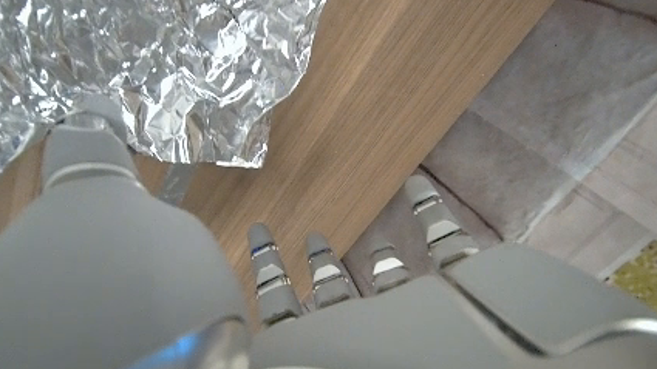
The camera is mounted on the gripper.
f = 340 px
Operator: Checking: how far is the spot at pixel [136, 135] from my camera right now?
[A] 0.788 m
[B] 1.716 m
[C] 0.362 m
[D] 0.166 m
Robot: [D]
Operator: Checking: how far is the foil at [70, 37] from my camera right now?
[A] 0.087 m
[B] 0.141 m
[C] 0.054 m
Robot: [B]
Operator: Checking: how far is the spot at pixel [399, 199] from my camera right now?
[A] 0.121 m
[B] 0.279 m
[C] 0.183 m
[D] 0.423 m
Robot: [D]
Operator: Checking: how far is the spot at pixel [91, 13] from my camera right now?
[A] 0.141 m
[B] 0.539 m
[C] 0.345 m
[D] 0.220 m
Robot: [A]
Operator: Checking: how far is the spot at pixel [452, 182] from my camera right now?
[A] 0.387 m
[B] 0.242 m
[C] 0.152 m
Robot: [A]
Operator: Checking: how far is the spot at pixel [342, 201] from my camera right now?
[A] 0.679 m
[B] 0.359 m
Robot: [B]
